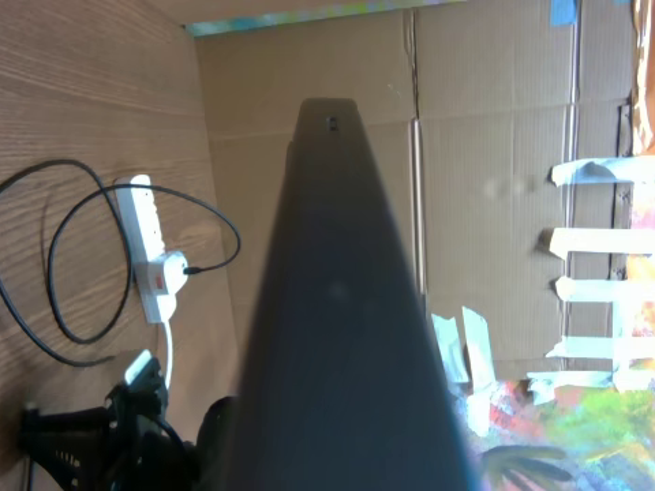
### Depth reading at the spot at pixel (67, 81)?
It's 463 mm away.

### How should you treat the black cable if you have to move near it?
Avoid snagging or pulling it

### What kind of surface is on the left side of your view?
A brown wood-grain surface

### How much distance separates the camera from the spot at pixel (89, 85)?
Roughly 505 mm from the viewpoint.

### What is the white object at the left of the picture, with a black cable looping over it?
It is a white power strip with a plug in it.

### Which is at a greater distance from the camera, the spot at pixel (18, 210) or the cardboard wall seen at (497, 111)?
Probably the cardboard wall seen at (497, 111).

